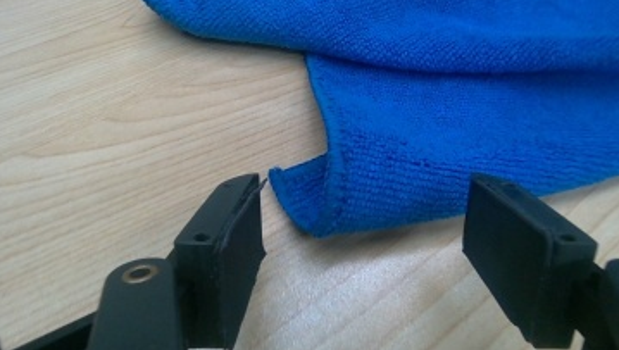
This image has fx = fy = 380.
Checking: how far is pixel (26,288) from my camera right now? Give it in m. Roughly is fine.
That's 0.11 meters.
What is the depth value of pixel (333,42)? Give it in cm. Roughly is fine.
15 centimeters.
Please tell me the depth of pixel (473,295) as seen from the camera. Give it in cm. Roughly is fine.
Around 11 centimeters.
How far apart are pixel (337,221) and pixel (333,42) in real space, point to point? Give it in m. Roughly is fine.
It's about 0.09 meters.
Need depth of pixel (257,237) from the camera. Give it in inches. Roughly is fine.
Roughly 4 inches.
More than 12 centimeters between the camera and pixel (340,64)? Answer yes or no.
Yes
